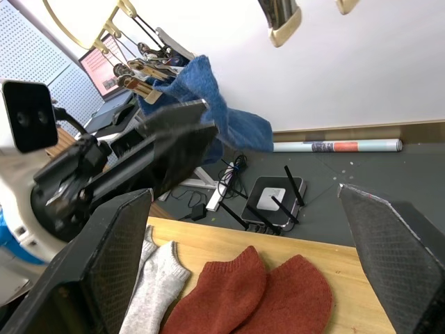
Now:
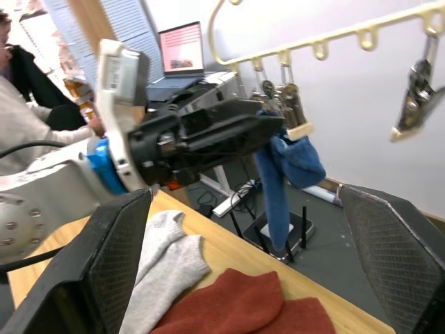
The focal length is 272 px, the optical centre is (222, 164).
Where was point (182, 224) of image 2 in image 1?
[152, 237]
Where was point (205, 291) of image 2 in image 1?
[189, 297]
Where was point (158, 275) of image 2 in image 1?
[142, 301]
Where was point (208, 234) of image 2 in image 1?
[180, 235]
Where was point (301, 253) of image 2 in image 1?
[302, 211]
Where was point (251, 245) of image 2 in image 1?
[224, 229]
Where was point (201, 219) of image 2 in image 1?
[169, 224]
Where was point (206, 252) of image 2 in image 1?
[181, 255]
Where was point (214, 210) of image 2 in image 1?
[207, 207]
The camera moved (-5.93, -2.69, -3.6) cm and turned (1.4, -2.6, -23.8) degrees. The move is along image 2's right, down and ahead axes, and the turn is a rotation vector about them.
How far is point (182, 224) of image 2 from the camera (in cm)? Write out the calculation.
In image 1: (152, 237)
Lens distortion: small
With the camera's turn undone = (152, 237) rotated by (-1.4, 2.6, 23.8) degrees = (140, 211)
Parallax in x = 140 - 182 = -42 px
Pixels from centre = 140 - 222 = -82 px
Depth = (focal length * move right - pixels from centre * move ahead) / parallax = (272 * (-5.93) - (-82) * (-3.6)) / (-42) = (-1612.96 - 295.2) / (-42) = -1908.16 / (-42) = 45.4 cm
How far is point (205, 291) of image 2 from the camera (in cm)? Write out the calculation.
In image 1: (189, 297)
Lens distortion: small
With the camera's turn undone = (189, 297) rotated by (-1.4, 2.6, 23.8) degrees = (149, 282)
Parallax in x = 149 - 205 = -56 px
Pixels from centre = 149 - 222 = -73 px
Depth = (focal length * move right - pixels from centre * move ahead) / parallax = (272 * (-5.93) - (-73) * (-3.6)) / (-56) = (-1612.96 - 262.8) / (-56) = -1875.76 / (-56) = 33.5 cm
